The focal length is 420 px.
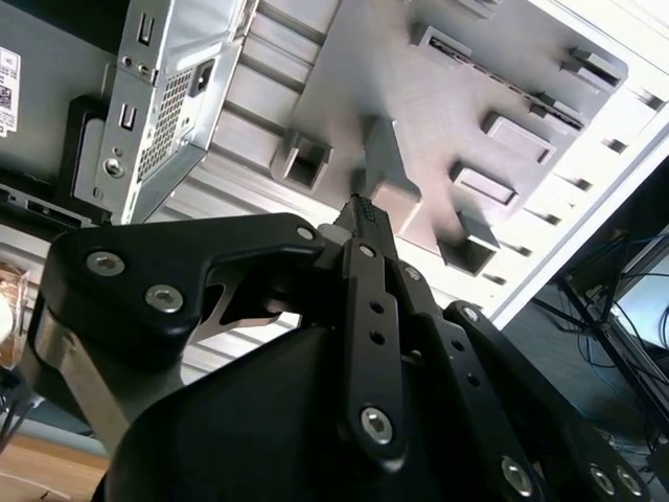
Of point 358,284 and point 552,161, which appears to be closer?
point 358,284

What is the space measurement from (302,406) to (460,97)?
30.9 centimetres

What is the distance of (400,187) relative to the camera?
0.719ft

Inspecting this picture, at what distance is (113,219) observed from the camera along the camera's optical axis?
20.5 cm

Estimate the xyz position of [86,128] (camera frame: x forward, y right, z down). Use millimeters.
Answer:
(183, -110, -53)

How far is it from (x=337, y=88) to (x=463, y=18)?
10.3cm

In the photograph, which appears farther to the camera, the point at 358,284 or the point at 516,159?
the point at 516,159

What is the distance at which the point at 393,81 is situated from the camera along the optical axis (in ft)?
1.05

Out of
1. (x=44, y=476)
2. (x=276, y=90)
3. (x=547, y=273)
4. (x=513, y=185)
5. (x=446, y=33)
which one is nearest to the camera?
(x=446, y=33)

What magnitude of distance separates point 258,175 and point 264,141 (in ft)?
0.10

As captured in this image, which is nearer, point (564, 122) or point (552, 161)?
point (564, 122)

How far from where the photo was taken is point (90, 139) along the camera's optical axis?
0.18 m

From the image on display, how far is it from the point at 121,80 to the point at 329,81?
0.18 m

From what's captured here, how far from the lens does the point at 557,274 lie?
1.28 m

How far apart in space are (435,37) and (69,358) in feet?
0.96

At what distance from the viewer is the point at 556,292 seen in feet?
4.25

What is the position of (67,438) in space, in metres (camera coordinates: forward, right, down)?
(0.833, -0.541, 0.389)

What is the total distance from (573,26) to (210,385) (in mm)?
351

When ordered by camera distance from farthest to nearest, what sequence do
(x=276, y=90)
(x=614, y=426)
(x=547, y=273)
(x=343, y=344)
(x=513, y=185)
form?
1. (x=614, y=426)
2. (x=547, y=273)
3. (x=513, y=185)
4. (x=276, y=90)
5. (x=343, y=344)

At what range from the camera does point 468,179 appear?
35.0cm

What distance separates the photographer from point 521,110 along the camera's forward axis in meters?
0.33

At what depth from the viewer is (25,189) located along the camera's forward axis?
20.3 cm

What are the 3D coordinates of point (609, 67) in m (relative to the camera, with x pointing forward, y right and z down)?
(0.287, 0.194, -0.126)
